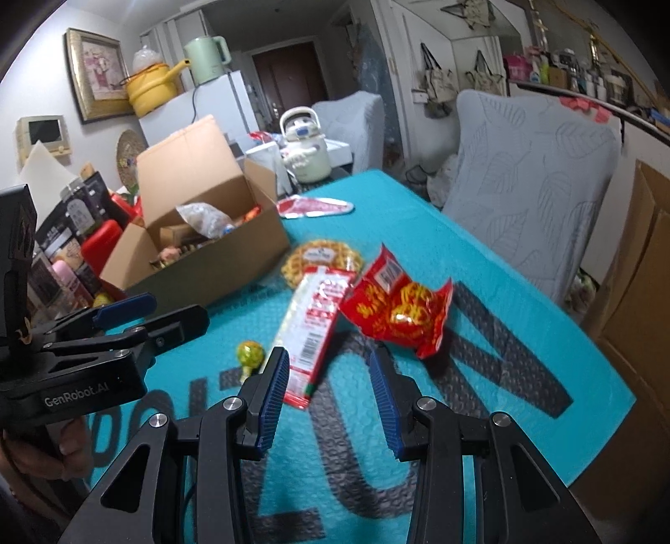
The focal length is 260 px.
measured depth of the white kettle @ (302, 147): 526 millimetres
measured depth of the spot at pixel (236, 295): 323 millimetres
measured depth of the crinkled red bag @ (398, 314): 199 millimetres
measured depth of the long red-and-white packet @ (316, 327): 224 millimetres
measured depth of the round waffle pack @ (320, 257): 280 millimetres
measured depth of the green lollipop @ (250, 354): 223 millimetres
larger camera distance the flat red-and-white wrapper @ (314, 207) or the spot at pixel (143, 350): the flat red-and-white wrapper @ (314, 207)
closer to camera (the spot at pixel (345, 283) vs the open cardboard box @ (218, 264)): the spot at pixel (345, 283)
